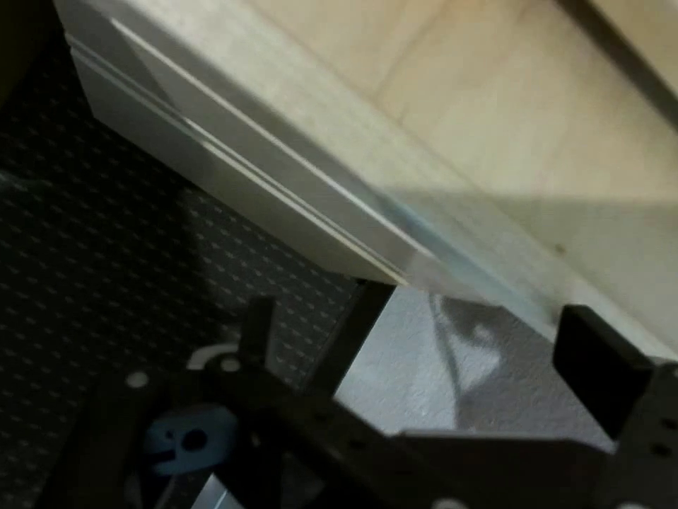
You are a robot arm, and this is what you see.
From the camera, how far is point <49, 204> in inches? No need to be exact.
about 28 inches
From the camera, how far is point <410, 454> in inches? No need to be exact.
about 3 inches
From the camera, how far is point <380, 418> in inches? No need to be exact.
about 27 inches
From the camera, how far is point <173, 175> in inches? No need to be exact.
about 30 inches
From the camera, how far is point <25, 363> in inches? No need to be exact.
about 28 inches
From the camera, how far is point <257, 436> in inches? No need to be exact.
about 4 inches
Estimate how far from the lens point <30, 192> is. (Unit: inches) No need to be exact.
about 27 inches
